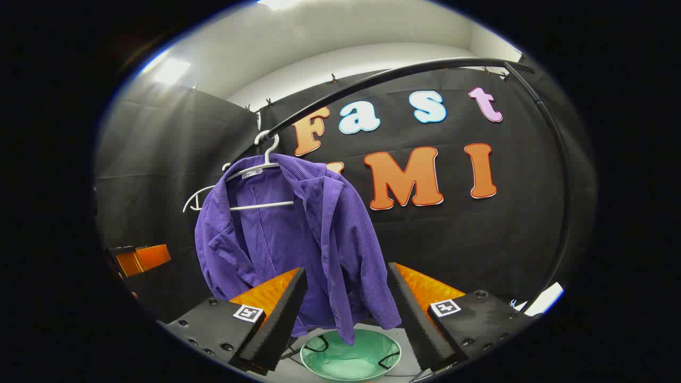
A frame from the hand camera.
Pixel (x=301, y=98) lies at roughly 102.9 centimetres from the camera.
In this image, the depth of pixel (x=265, y=126) is roughly 113.2 centimetres.
The distance from the camera to pixel (x=268, y=210) is 39.2 centimetres.
A straight line from pixel (x=268, y=210) to pixel (x=272, y=173) would be 10.4 centimetres long.
Along the camera's viewing axis, pixel (x=272, y=76) is 148.1 centimetres out.
The z-distance from the camera to pixel (x=272, y=173) is 39.0 centimetres.
The distance from the camera to pixel (x=463, y=124) is 67.7 centimetres.
